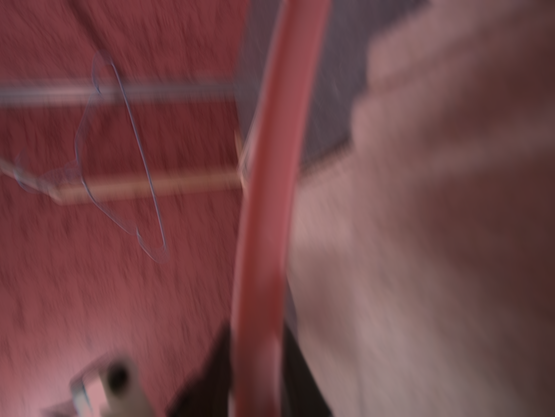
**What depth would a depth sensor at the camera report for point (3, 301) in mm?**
approx. 490 millimetres

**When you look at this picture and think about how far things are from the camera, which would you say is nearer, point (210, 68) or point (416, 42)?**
point (416, 42)

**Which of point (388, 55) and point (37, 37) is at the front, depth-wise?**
point (388, 55)

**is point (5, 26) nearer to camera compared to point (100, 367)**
nope

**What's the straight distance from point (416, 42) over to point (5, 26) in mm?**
approx. 678 millimetres

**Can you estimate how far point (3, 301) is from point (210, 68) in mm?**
approx. 748 millimetres

